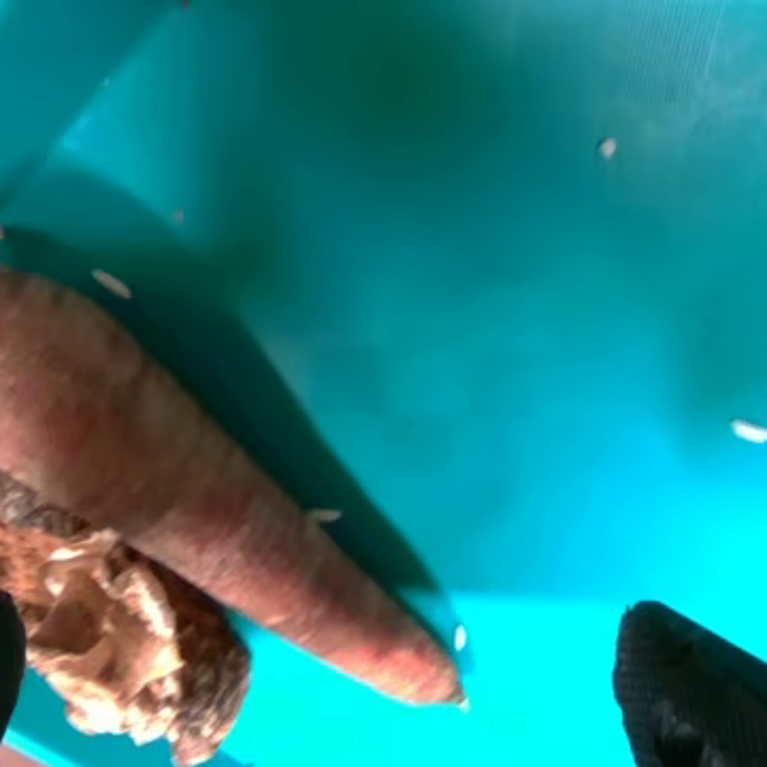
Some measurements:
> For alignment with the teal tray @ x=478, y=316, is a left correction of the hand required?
no
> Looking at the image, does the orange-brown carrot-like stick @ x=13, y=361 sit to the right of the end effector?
no
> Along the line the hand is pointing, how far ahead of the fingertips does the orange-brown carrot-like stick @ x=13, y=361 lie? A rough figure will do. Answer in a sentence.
The approach-axis offset between the TCP and the orange-brown carrot-like stick @ x=13, y=361 is 0.01 m.
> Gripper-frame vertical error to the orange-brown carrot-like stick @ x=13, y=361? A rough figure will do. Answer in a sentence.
The gripper's vertical error to the orange-brown carrot-like stick @ x=13, y=361, expressed in its own frame, is 0.04 m up.
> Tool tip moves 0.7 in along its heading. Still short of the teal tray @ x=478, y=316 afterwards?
yes
